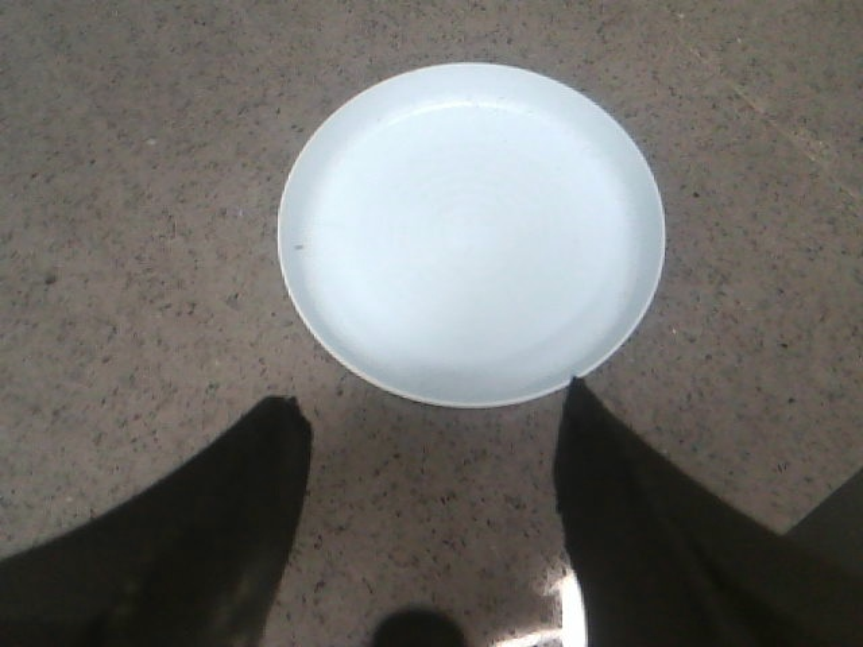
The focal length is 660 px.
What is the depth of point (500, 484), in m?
0.29
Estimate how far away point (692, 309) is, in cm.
31.8
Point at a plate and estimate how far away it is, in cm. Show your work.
Pixel: (472, 225)
Opposite edges: (278, 235), (664, 235)
Apparent span = 664 - 278 = 386 px
Actual span ≈ 18.4 cm
Distance = focal length * actual span / apparent span = 660 * 18.4 / 386 = 31.5 cm
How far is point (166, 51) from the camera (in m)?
0.39
